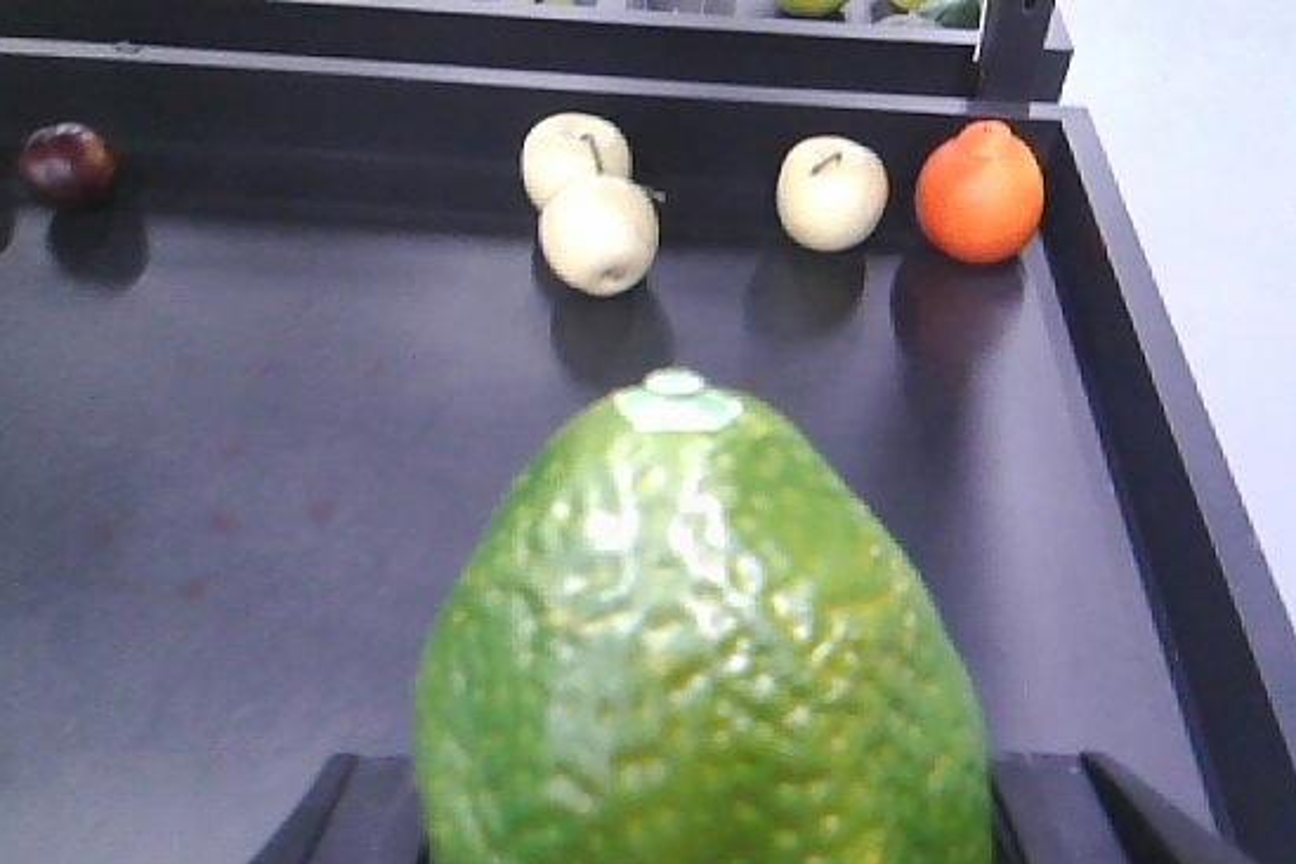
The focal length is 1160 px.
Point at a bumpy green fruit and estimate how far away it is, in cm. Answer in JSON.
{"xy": [704, 792], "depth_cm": 9.3}
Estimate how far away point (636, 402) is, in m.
0.118
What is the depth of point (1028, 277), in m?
0.858
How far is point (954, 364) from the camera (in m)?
0.782
